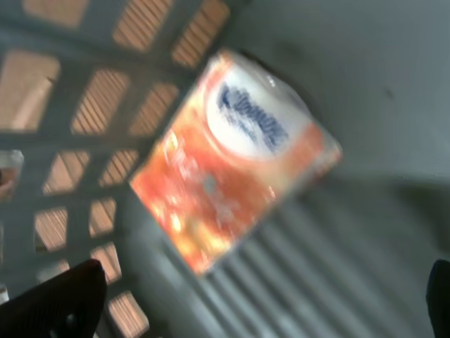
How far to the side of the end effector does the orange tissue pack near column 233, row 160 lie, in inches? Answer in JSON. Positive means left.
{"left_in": 0.4}
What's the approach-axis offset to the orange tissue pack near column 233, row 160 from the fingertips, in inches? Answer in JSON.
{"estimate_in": 1.2}
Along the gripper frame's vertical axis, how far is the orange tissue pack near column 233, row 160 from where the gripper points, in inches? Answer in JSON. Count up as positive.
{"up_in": 1.1}
